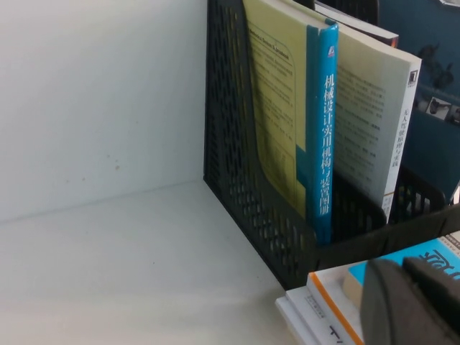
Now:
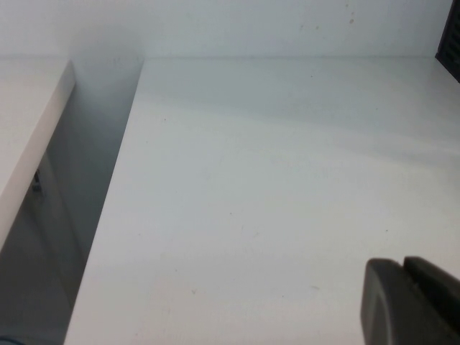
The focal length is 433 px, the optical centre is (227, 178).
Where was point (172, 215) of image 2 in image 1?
out of view
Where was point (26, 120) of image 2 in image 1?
out of view
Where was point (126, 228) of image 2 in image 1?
out of view
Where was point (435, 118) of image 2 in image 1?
[206, 259]
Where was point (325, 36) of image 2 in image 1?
[96, 183]
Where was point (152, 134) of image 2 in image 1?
out of view
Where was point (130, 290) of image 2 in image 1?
out of view
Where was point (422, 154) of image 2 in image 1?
[196, 311]
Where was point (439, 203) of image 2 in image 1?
out of view
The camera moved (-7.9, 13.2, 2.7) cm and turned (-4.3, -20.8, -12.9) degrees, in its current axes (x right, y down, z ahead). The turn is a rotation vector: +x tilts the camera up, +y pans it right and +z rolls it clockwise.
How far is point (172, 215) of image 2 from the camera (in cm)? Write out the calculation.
Match in image 1: out of view, so can't triangulate
Estimated depth ≈ 34.4 cm
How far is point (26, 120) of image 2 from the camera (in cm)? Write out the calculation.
Match in image 1: out of view, so can't triangulate
Estimated depth ≈ 44.8 cm
